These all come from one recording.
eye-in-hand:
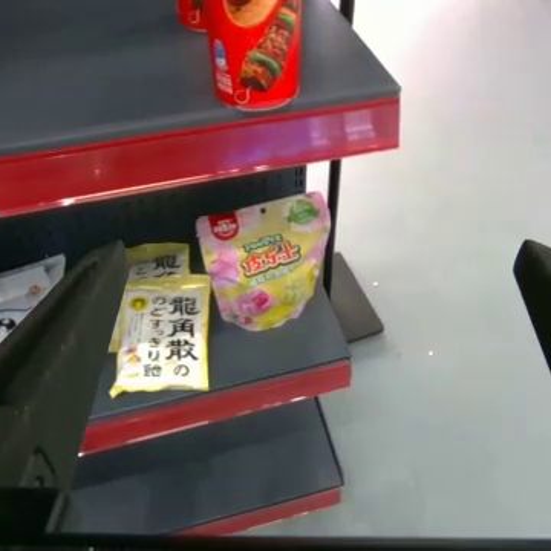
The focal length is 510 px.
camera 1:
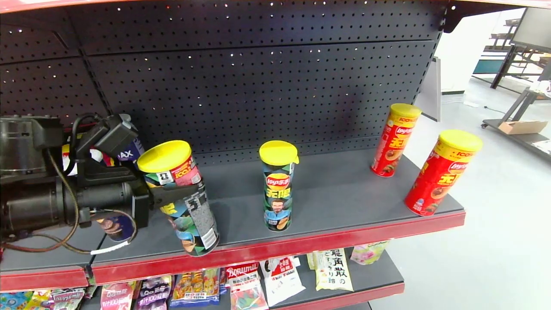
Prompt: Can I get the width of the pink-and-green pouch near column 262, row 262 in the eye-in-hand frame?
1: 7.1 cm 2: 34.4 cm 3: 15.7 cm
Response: 3

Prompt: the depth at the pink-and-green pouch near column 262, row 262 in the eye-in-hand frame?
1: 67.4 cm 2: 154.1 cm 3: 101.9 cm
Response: 1

